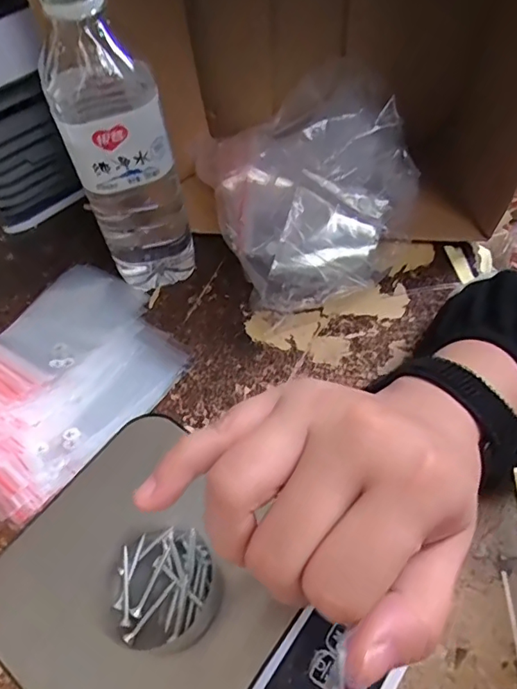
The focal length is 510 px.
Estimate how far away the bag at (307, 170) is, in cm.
41.3
